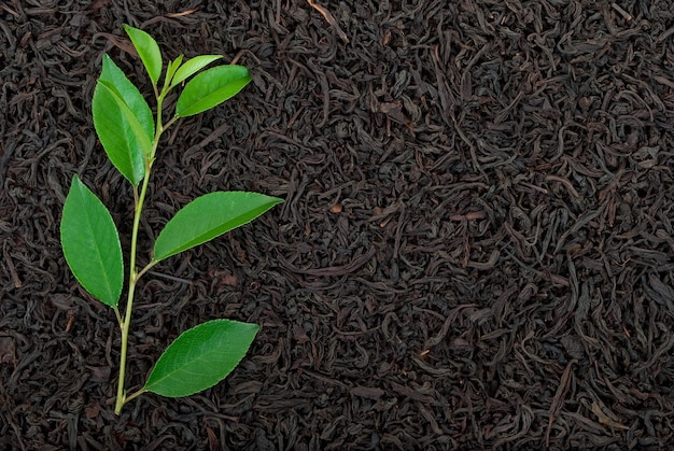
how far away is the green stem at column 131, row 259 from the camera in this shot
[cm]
Roughly 37.1 centimetres from the viewpoint.
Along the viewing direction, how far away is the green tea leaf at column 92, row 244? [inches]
Estimated at 14.3 inches.
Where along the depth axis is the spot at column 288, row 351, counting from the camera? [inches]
Approximately 14.8 inches.
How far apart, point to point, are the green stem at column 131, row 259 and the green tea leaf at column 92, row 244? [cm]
Estimated: 1.5 centimetres.
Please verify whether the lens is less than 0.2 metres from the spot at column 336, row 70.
No.
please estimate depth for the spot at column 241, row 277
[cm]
I'd say 37.8 centimetres.
